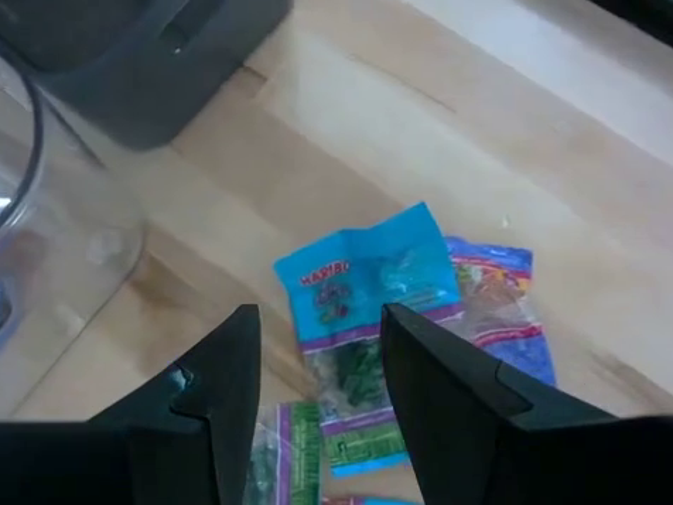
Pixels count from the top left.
Input: Which sits in front relative to the camera, the spot at pixel (283,106) or the spot at pixel (494,413)?
Output: the spot at pixel (494,413)
Input: please estimate depth for the spot at pixel (269,194)
Output: 0.213 m
Input: Measure the spot at pixel (373,423) to the spot at pixel (283,106), straight line.
Output: 0.149 m
